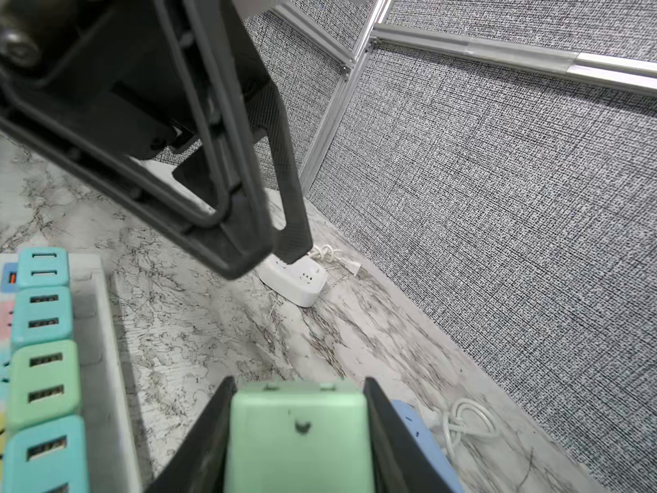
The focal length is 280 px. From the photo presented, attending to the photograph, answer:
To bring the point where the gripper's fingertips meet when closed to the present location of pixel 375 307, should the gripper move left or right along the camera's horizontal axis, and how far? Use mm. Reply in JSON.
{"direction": "right", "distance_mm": 94}

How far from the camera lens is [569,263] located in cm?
50.3

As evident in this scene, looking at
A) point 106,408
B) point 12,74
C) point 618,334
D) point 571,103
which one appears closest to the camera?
point 12,74

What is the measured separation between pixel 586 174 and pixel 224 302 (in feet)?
1.96

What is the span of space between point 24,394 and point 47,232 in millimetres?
253

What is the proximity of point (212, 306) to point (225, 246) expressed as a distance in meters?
0.28

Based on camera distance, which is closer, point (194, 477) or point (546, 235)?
point (194, 477)

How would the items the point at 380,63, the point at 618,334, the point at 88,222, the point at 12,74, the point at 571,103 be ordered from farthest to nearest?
the point at 380,63, the point at 571,103, the point at 618,334, the point at 88,222, the point at 12,74

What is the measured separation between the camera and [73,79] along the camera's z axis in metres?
0.06

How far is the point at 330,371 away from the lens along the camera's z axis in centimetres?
33.6

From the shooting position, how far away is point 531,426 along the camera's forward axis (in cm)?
45.8

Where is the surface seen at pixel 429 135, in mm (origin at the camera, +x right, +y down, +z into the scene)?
(233, -246, 668)

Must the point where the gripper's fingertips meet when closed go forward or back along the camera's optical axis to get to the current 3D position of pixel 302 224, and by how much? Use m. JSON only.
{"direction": "forward", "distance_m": 0.030}

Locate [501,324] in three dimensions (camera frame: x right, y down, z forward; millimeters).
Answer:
(319, 136, 557)

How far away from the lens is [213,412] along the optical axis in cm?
7.7

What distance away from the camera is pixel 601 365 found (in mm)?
473

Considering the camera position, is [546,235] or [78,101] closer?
[78,101]

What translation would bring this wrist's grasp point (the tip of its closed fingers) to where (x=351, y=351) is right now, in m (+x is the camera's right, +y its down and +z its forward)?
(0.040, 0.086, 0.291)

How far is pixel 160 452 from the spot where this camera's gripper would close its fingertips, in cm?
16.9

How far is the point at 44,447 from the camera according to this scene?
11.0cm

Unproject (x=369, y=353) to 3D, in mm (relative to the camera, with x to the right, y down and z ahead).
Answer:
(55, 140, 402)

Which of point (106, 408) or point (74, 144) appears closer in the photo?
point (74, 144)

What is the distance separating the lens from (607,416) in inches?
18.27

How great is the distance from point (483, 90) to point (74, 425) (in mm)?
743

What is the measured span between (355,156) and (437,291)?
1.361 ft

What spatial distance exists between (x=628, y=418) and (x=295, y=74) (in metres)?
0.89

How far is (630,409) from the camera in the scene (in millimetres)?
451
